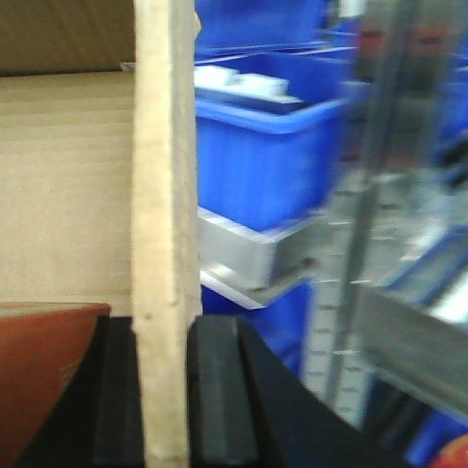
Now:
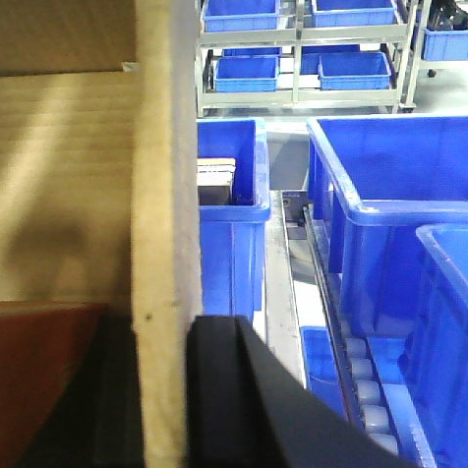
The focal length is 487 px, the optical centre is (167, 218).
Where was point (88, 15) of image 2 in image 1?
[87, 17]
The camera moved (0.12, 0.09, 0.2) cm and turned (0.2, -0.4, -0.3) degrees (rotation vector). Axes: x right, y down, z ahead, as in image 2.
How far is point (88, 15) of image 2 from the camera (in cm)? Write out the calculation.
Match in image 1: (87, 17)
Lens distortion: small
With the camera's turn undone = (87, 17) rotated by (-0.2, 0.4, 0.3) degrees = (92, 19)
Disparity in x = 92 - 88 = 4 px, too small to triangulate
Depth by eye ~ 22.3 cm
